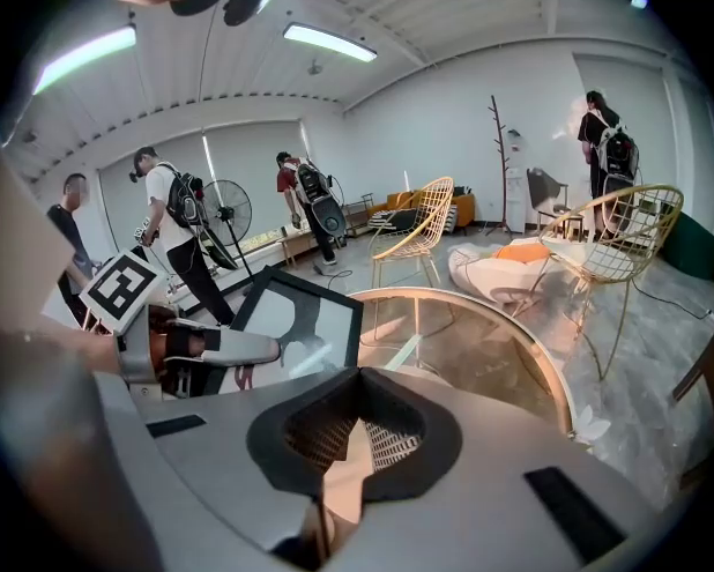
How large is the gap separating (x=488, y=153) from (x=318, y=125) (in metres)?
3.034

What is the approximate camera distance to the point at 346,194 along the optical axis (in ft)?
11.273

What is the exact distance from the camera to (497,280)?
70.9 cm

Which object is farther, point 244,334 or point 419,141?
point 419,141

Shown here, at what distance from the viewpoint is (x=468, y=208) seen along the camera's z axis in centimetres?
211.5

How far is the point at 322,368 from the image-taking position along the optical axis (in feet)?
0.595

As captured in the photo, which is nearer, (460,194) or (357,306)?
(357,306)

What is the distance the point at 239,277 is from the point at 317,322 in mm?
2815

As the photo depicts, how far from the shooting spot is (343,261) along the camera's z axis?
2.287m

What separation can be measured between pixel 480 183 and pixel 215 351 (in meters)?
3.125

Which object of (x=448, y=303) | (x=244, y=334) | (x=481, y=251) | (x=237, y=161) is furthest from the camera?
(x=237, y=161)

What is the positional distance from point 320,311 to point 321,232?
2045 mm

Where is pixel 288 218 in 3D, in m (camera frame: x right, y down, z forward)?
(-1.252, -1.213, 2.933)

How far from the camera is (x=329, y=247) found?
2219mm

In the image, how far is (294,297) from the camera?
0.680 ft

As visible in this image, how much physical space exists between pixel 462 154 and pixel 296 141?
2878 millimetres

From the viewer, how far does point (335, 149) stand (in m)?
2.997

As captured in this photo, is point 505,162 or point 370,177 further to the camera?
point 370,177

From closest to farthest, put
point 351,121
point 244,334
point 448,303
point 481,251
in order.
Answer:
1. point 244,334
2. point 448,303
3. point 481,251
4. point 351,121

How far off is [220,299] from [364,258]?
1.693 m

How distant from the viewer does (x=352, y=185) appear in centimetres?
346.5

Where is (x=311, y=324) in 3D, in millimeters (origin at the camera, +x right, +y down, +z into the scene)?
(-54, 45, 200)

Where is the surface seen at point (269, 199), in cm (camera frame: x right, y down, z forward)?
(-150.1, -147.7, 262.7)
